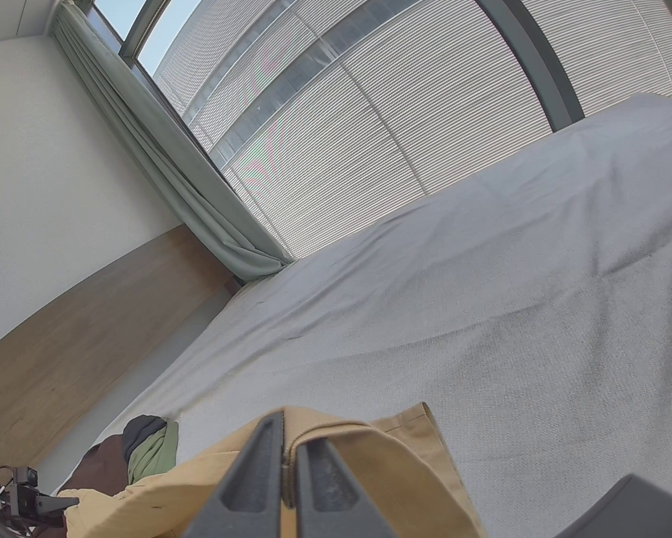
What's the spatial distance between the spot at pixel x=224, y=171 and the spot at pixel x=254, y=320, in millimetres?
Roughly 857 mm
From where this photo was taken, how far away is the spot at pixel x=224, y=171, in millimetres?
Roughly 1143 mm
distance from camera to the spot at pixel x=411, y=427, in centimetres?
Roughly 18.8 cm
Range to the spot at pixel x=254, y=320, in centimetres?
Roughly 69.2 cm
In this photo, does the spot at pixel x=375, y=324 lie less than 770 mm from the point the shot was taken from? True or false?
True
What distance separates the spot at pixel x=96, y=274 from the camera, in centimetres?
Roughly 70.0 cm
